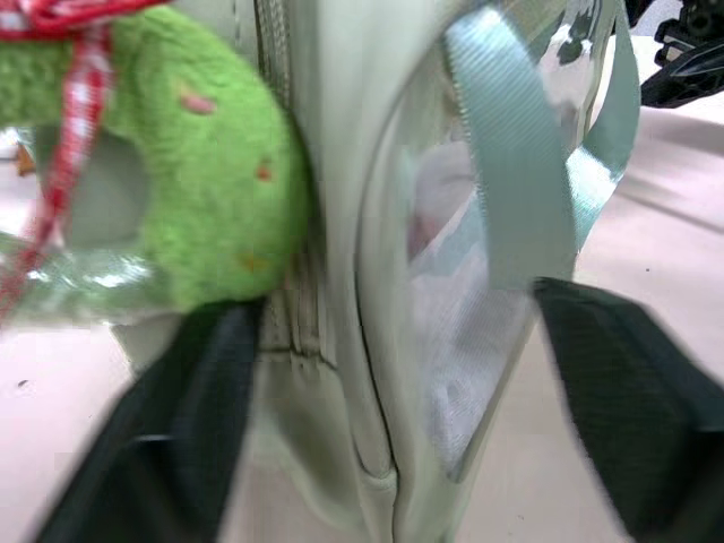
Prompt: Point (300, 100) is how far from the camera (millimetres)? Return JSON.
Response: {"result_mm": 77}

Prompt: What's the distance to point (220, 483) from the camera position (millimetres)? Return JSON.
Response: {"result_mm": 72}

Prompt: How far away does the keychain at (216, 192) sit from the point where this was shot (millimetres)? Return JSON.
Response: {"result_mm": 73}

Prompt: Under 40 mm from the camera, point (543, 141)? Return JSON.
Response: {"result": false}

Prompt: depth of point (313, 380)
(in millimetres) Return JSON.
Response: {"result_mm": 102}

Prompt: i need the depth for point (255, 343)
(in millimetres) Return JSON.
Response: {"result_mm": 86}

